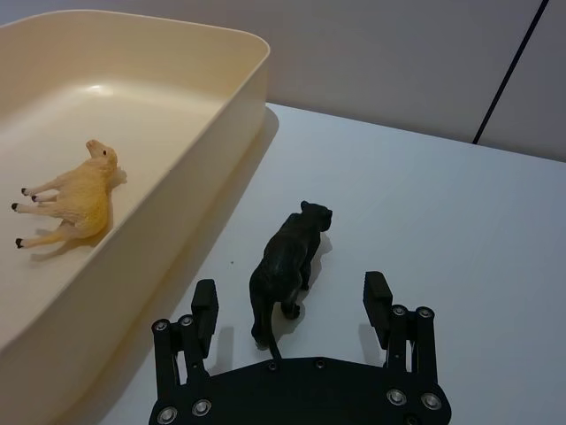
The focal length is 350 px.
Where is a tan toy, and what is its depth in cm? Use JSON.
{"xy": [81, 201], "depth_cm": 23.4}
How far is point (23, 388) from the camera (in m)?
0.125
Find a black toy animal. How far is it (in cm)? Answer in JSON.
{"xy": [281, 274], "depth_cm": 17.0}
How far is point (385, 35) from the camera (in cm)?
31.4
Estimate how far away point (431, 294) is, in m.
0.222
